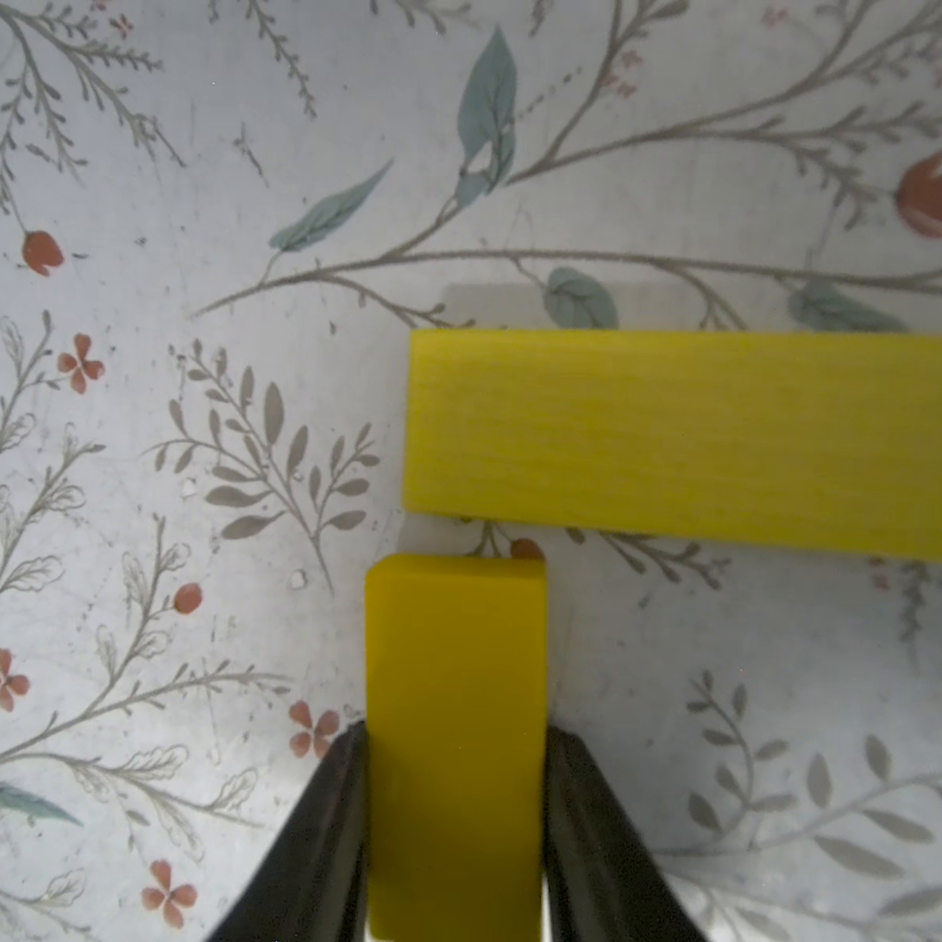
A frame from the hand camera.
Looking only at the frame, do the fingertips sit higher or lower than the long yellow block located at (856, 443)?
lower

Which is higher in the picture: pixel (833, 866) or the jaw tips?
the jaw tips

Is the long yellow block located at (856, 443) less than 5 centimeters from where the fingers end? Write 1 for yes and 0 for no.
0

